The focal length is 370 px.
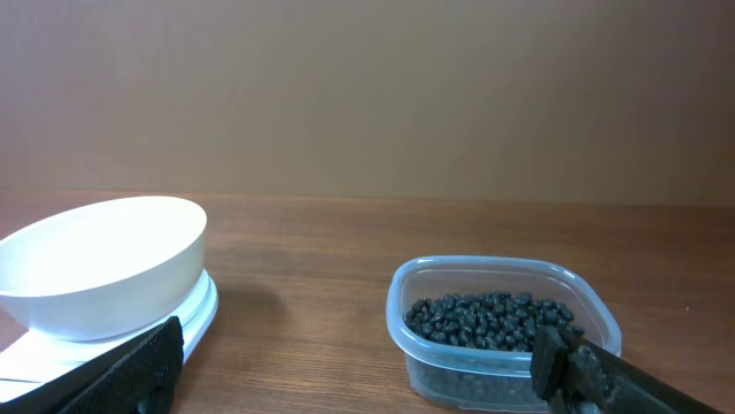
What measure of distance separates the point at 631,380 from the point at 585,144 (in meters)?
0.597

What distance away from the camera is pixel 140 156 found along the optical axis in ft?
2.151

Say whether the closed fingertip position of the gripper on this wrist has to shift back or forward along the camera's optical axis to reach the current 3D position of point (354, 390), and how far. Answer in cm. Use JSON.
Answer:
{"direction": "forward", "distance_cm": 20.3}

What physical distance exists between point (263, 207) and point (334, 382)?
36.5 cm

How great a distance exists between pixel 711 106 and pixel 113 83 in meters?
0.914

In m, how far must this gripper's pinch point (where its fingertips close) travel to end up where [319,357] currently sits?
0.257

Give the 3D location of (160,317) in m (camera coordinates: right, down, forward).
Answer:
(-0.169, 0.093, 0.307)

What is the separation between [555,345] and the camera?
0.286 ft

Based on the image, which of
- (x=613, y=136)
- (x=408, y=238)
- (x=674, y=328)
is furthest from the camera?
(x=613, y=136)

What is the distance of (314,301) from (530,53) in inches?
17.65

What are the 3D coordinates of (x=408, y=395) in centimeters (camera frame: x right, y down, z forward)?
(3.5, 14.9, 29.3)

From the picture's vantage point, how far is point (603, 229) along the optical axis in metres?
0.530

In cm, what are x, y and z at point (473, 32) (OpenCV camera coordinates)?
(15.5, -24.4, 52.1)

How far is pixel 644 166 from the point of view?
574 millimetres

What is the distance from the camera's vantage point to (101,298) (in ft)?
0.858

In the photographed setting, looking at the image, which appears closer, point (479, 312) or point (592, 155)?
point (479, 312)

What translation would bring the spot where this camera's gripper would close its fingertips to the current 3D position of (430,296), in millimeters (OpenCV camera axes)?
(61, 47, 243)

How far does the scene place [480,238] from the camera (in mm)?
511

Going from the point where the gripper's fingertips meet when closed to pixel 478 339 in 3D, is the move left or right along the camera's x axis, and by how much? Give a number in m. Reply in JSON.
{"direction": "right", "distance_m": 0.084}

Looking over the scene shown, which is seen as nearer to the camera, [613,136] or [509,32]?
[509,32]

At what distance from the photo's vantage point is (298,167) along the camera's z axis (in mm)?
634

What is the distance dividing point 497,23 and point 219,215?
0.497 m

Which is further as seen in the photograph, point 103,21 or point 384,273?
point 103,21

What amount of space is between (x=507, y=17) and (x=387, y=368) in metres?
0.476

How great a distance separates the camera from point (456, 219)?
0.565 metres

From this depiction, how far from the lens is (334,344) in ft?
1.124

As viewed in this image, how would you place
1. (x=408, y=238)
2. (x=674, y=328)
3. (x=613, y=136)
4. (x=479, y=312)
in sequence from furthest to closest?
(x=613, y=136)
(x=408, y=238)
(x=674, y=328)
(x=479, y=312)
